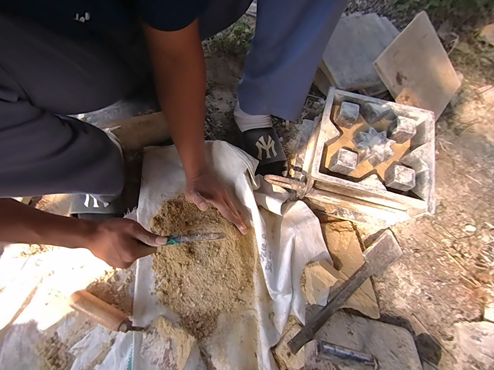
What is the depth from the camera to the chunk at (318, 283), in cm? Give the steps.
Edges: (321, 260), (321, 305)
Real size across the line of sight ≈ 9.1 cm
Apparent size = 305 - 260 = 45 px
Focal length ≈ 210 px
Depth = focal length · real size / apparent size = 210 · 9.1 / 45 = 42.5 cm
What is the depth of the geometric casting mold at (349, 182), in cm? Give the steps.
Edges: (316, 141), (434, 170)
Real size across the line of sight ≈ 26.7 cm
Apparent size = √((434 - 316)² + (170 - 141)²) = 122 px
Depth = focal length · real size / apparent size = 210 · 26.7 / 122 = 46.0 cm
